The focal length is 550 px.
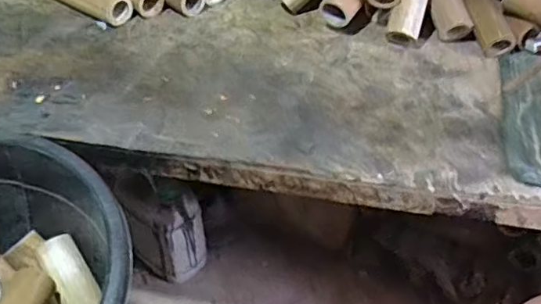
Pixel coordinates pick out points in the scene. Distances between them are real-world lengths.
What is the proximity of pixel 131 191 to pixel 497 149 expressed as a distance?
0.662m

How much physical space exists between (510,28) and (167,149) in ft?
1.931

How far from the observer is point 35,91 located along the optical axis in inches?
31.77

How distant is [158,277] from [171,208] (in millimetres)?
208

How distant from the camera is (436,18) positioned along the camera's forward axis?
0.915 metres

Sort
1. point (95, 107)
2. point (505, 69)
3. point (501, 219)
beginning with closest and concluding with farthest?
point (501, 219), point (95, 107), point (505, 69)

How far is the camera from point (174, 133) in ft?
2.417

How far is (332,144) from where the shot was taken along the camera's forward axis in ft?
2.337

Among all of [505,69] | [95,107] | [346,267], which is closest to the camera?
[95,107]

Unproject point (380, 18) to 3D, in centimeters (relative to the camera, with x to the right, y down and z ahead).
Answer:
(19.2, -23.2, 94.3)

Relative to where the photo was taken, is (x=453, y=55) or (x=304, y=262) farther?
(x=304, y=262)

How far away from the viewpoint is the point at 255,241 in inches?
48.37

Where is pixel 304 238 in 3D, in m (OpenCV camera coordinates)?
(0.073, 0.188, 1.210)

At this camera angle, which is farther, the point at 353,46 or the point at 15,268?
the point at 353,46

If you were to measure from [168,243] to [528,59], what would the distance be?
0.718 meters

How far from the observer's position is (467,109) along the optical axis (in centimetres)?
78.7

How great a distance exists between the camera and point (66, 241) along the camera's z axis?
795 mm

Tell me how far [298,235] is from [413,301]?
271 millimetres

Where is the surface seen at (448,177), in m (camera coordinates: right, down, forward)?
(0.217, 0.030, 0.671)

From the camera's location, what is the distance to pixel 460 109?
0.785 m

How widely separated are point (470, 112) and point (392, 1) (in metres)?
0.229

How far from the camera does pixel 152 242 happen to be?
1133 mm

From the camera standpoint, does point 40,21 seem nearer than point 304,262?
Yes
